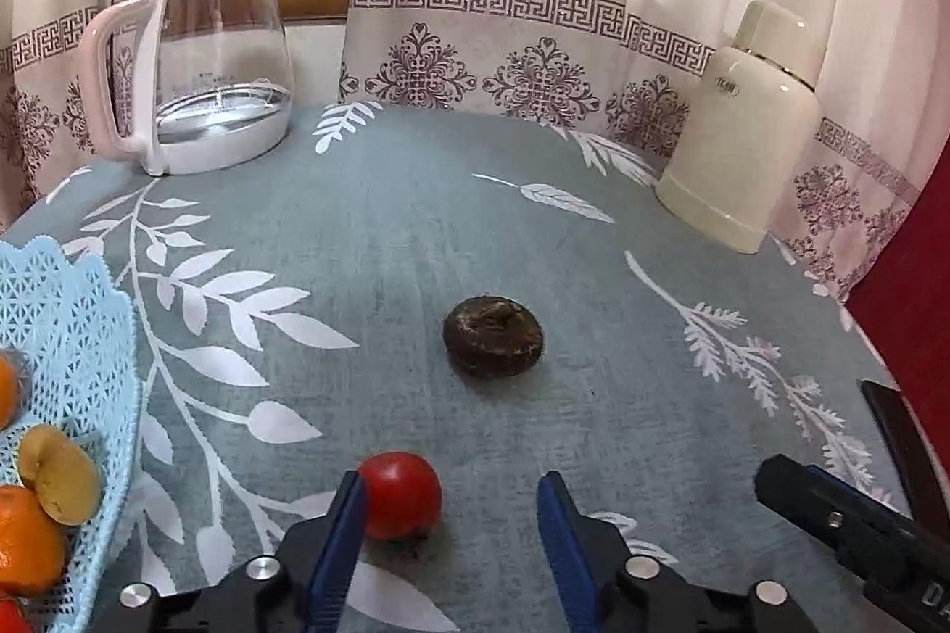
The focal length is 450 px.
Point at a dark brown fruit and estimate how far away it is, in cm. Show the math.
Pixel: (492, 337)
Endpoints: (443, 340), (542, 332)
Size in the image = sqrt((542 - 443)^2 + (340 - 332)^2) = 99 px
True size ≈ 4.2 cm
Distance from the camera = focal length * true size / size in the image = 450 * 4.2 / 99 = 19.1 cm
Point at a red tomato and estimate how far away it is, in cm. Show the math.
Pixel: (403, 491)
Endpoints: (395, 452), (407, 536)
Size in the image = sqrt((407 - 395)^2 + (536 - 452)^2) = 85 px
True size ≈ 2.6 cm
Distance from the camera = focal length * true size / size in the image = 450 * 2.6 / 85 = 13.8 cm
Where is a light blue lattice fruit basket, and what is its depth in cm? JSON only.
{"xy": [69, 327], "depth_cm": 13.7}
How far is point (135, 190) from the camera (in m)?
0.26
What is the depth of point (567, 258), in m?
0.26
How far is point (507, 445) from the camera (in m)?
0.17
